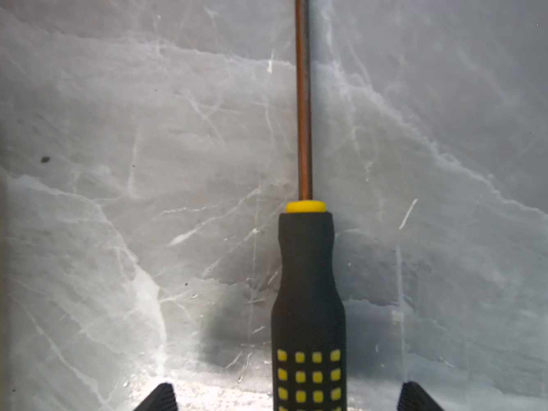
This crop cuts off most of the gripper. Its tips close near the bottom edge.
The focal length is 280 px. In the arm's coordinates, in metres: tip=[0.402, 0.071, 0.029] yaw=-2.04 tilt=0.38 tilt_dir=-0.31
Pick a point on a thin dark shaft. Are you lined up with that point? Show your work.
Thin dark shaft: at (303, 24)
Spot straight below the gripper: (291, 397)
Gap right in the picture: about 0.004 m
Gap up in the picture: about 0.121 m
Picture right, in the arm's axes = (cos(yaw), sin(yaw)) = (cos(-2.04), sin(-2.04)) = (-0.452, -0.892)
Picture up, in the arm's axes = (-sin(yaw), cos(yaw)) = (0.892, -0.452)
Move = gap right * picture right + gap up * picture up = 0.004 * (-0.452, -0.892) + 0.121 * (0.892, -0.452) = (0.106, -0.058) m
New position = tip + move = (0.402, 0.071) + (0.106, -0.058) = (0.508, 0.013) m
Length of the move = sqrt(0.106^2 + (-0.058)^2) = 0.121 m
Lined up (within 0.02 m)? 0.121 >= 0.02, so no
